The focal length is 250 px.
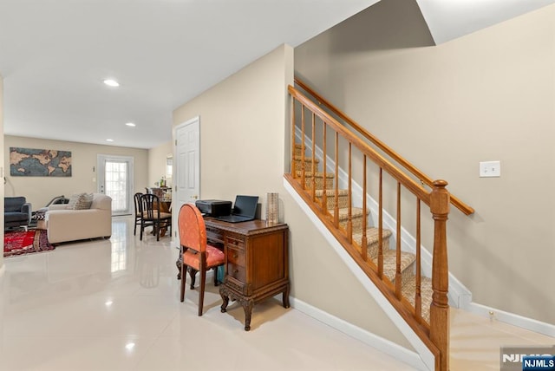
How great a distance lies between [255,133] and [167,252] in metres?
2.61

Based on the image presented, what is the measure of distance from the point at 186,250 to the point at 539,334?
285 centimetres

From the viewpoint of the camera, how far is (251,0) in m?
1.77

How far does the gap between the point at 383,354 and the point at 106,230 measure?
5.15m

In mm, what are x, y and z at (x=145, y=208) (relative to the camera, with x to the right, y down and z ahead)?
(-2646, 460, 4934)

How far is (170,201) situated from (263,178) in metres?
3.71

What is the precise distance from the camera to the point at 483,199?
201 centimetres

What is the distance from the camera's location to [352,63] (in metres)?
2.84

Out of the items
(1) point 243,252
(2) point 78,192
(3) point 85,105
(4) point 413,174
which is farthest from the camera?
(2) point 78,192

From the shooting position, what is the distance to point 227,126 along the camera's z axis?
2984 millimetres

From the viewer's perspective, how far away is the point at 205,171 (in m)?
3.37

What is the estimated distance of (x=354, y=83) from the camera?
9.23 ft

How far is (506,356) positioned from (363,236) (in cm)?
111

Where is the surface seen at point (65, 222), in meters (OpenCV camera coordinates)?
(-3.72, 0.65, 4.33)

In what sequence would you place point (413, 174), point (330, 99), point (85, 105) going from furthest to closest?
point (85, 105) > point (330, 99) > point (413, 174)

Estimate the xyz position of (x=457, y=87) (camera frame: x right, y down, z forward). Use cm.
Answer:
(155, -85, 212)

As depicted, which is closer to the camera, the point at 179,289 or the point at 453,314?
the point at 453,314

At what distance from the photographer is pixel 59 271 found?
307cm

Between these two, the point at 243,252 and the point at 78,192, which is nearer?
the point at 243,252

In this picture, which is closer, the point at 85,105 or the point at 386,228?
the point at 386,228

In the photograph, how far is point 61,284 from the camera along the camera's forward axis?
2.69 metres

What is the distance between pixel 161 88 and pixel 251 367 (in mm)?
3386

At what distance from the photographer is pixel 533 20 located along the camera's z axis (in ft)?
5.92
